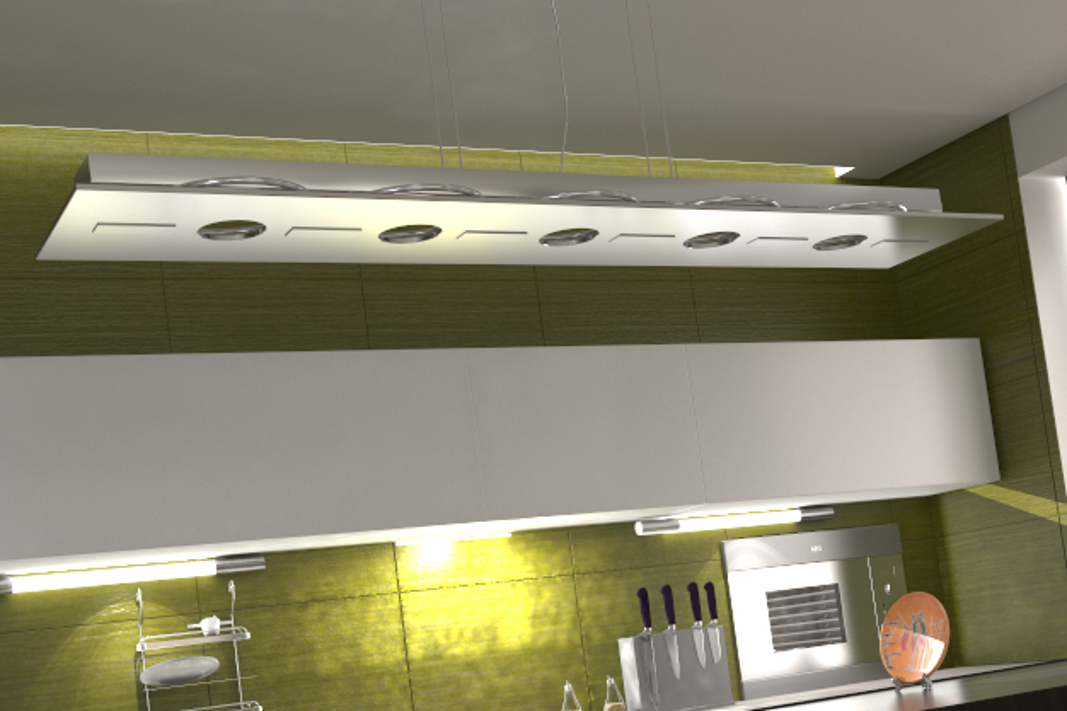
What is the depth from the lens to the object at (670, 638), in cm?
410.9
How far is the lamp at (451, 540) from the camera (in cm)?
400.4
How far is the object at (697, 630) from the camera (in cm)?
415.2
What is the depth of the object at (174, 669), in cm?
353.7
